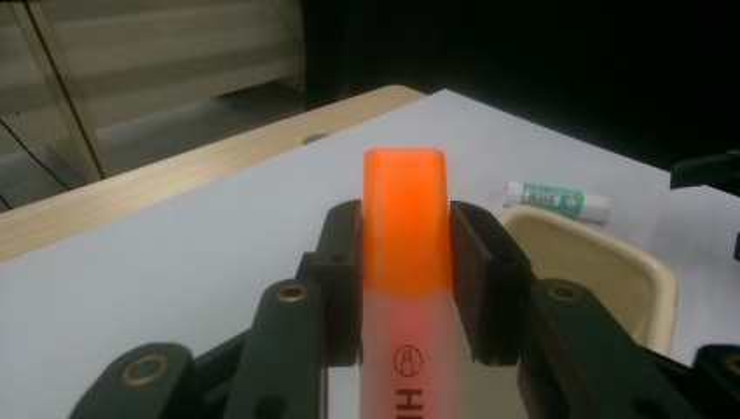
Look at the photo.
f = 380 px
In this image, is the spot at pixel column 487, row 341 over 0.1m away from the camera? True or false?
false

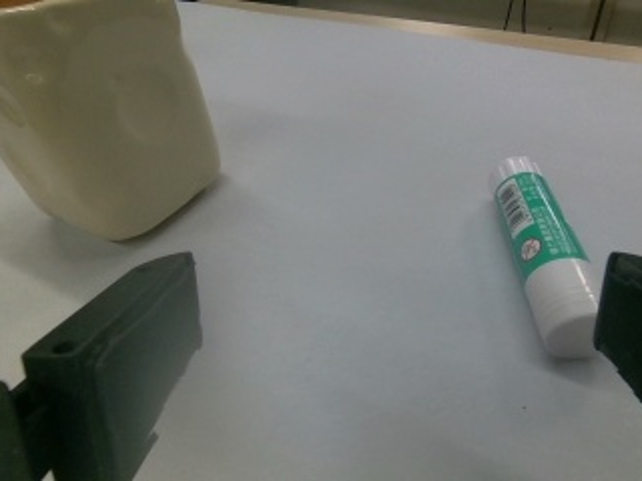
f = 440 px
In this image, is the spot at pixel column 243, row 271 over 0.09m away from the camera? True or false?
true

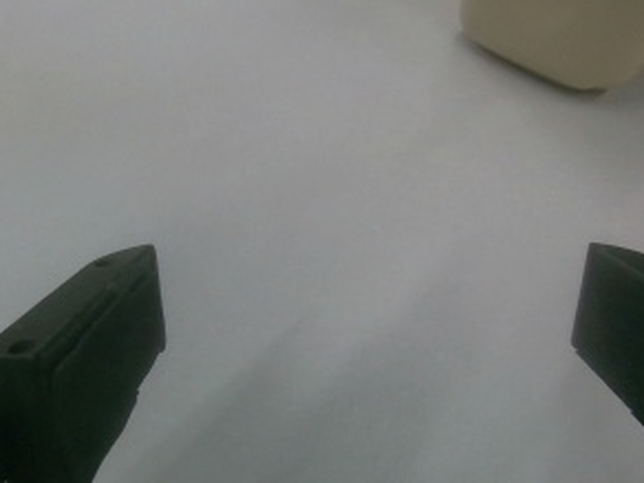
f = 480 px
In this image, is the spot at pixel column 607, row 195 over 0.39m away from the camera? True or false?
false

